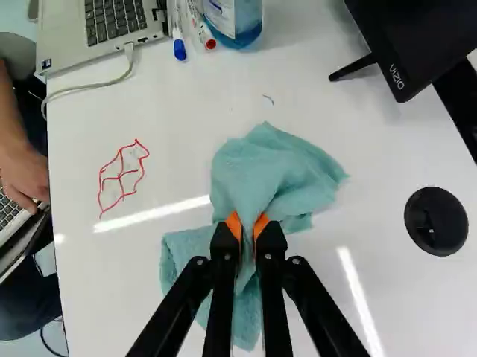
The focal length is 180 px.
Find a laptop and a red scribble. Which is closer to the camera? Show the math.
Laptop: pixel (100, 27), depth ~ 28.7 cm
Red scribble: pixel (121, 178), depth ~ 25.2 cm
Depths: 25.2 < 28.7
Answer: red scribble
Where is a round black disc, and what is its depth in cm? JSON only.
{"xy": [436, 221], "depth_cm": 22.8}
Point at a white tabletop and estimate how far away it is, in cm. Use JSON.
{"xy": [97, 297], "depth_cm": 22.1}
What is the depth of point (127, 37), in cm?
28.2
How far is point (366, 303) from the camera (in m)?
0.212
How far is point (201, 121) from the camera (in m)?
0.266
